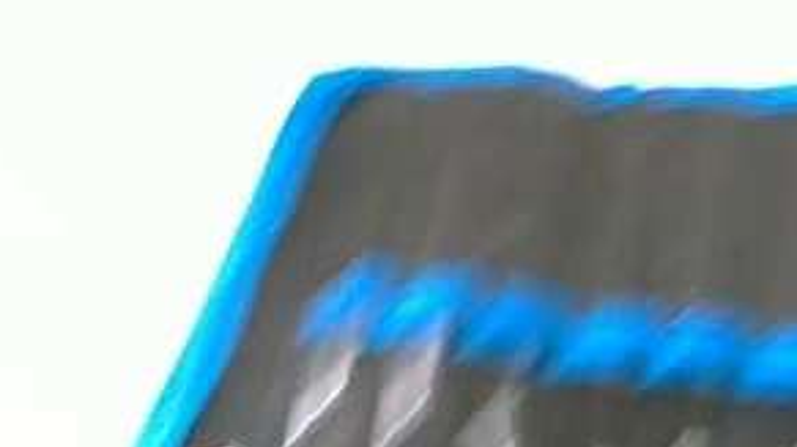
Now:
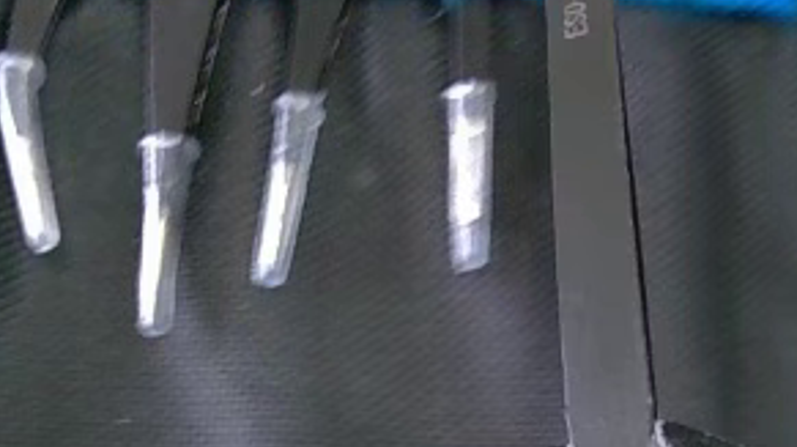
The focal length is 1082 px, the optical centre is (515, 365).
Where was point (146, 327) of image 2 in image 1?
out of view
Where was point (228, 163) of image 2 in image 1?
out of view
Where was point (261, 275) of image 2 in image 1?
out of view
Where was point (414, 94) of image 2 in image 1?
out of view
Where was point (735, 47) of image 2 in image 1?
out of view
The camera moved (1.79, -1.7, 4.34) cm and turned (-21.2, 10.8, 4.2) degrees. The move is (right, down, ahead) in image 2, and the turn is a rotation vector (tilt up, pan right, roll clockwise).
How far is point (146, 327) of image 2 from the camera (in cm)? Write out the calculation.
Same point in image 1: out of view, so can't triangulate
Depth by eye: about 12.8 cm
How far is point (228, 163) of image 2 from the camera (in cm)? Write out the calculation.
Same point in image 1: out of view, so can't triangulate
Depth by eye: about 13.5 cm
